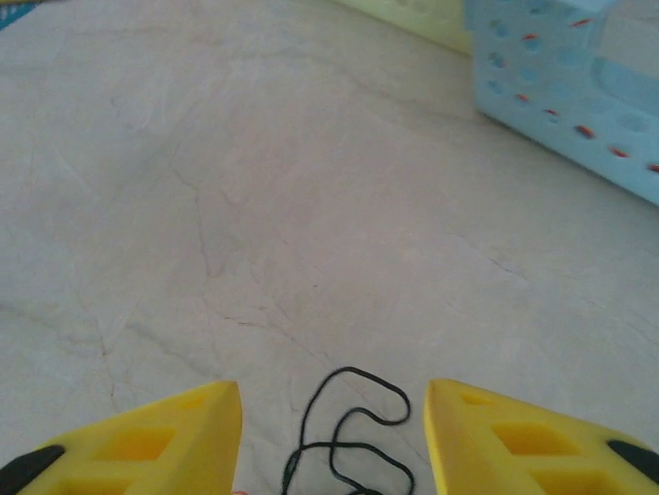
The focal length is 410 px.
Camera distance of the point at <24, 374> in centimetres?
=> 21.6cm.
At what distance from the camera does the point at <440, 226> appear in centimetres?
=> 18.9cm.
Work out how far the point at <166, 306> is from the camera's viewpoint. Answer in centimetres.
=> 21.1cm.
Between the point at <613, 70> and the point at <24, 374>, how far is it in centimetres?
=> 29.7cm.
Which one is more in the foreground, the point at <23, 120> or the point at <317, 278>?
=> The point at <317, 278>.
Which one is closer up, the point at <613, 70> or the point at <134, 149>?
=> The point at <613, 70>.
